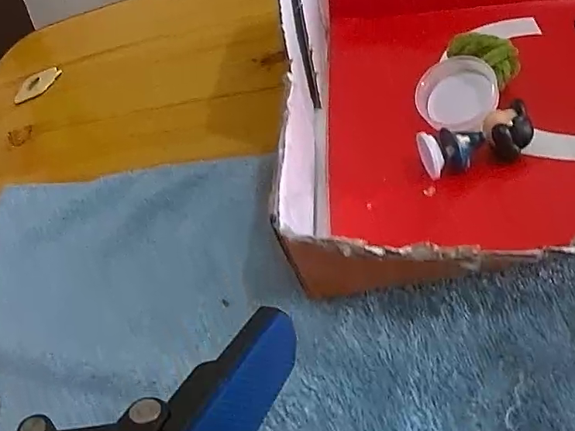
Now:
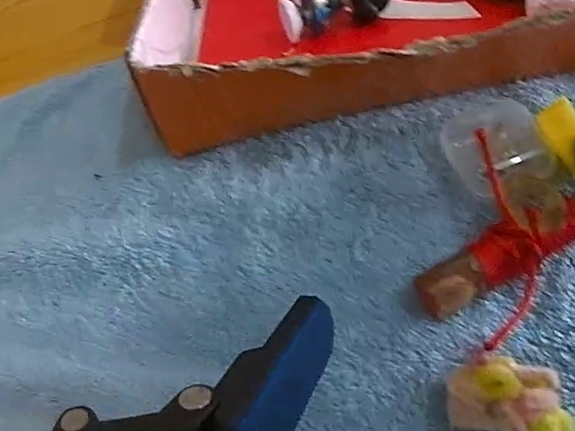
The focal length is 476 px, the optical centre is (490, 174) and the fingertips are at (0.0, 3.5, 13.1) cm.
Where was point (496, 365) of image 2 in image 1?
out of view
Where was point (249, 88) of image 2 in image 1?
[407, 267]
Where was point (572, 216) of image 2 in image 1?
out of view
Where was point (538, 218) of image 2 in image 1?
out of view
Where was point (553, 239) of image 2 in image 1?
out of view
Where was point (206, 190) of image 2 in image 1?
[351, 341]
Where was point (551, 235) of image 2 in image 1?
out of view
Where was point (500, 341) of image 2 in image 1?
out of view
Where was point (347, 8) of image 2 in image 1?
[487, 143]
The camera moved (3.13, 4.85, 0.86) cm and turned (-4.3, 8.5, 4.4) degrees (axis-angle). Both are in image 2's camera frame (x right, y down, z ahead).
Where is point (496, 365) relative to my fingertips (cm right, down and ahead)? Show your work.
Same point in image 1: out of view, so can't triangulate
Estimated depth: about 11.5 cm
Right of the camera: about 0.1 cm
Down from the camera: about 4.9 cm
Offset = (right, down, depth) - fingertips = (0.1, 4.9, 11.5) - (0.0, 3.5, 13.1) = (0.1, 1.4, -1.6) cm
Would closing now pinch that exact spot? yes
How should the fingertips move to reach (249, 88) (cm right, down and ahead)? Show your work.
Same point in image 1: (407, 267)
Lens distortion: too large to triangulate
Estimated depth: about 13.8 cm
Right of the camera: about -7.8 cm
Down from the camera: about -2.8 cm
Offset = (right, down, depth) - fingertips = (-7.8, -2.8, 13.8) - (0.0, 3.5, 13.1) = (-7.8, -6.3, 0.7) cm
Would closing now pinch that exact spot? no
